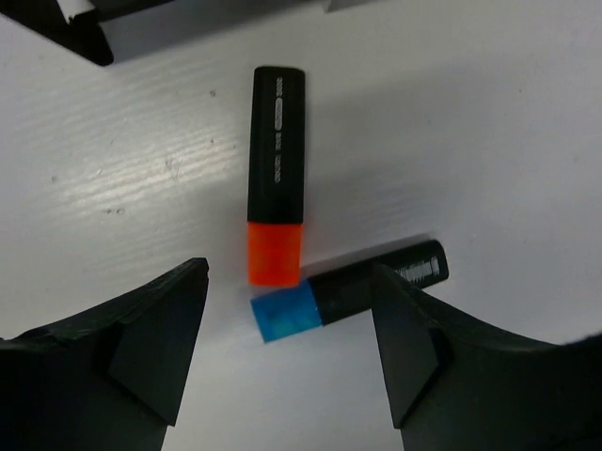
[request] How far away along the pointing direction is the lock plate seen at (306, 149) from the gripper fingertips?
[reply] I can't see the lock plate here.
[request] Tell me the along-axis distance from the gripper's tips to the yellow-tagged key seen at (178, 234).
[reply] This photo doesn't show any yellow-tagged key.
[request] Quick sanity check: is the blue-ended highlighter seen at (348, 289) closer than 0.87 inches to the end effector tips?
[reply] Nope.
